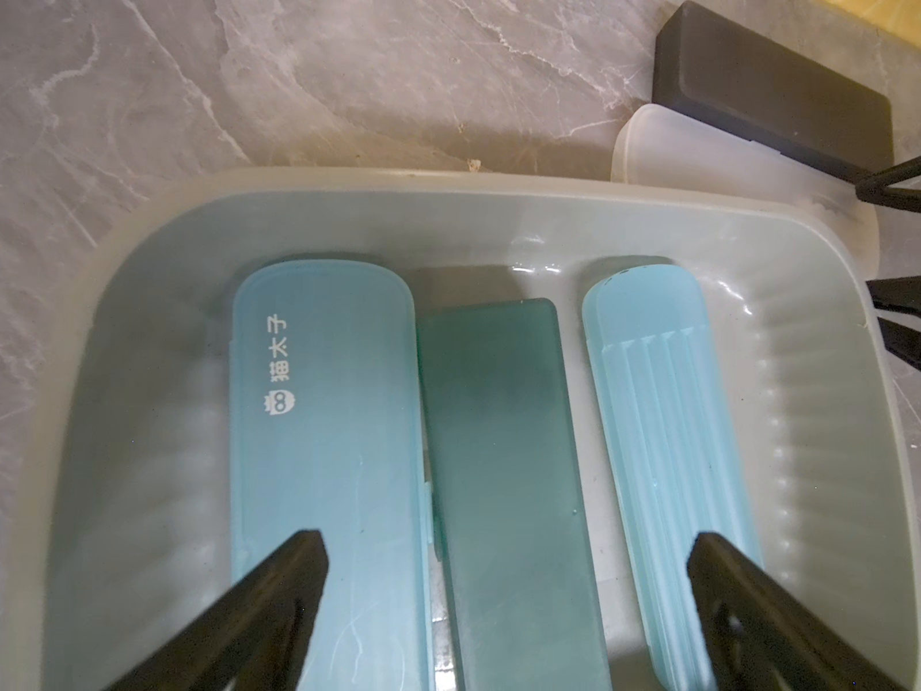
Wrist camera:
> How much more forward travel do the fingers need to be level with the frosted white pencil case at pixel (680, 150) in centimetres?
about 23.5 centimeters
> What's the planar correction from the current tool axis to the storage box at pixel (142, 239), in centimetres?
11.1 centimeters left, 5.9 centimeters up
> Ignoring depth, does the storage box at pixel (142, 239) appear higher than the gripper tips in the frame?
yes
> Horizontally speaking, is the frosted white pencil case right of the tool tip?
yes
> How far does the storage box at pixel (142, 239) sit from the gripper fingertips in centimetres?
about 13.8 centimeters
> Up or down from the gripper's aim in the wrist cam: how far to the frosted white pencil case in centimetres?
7.4 centimeters up
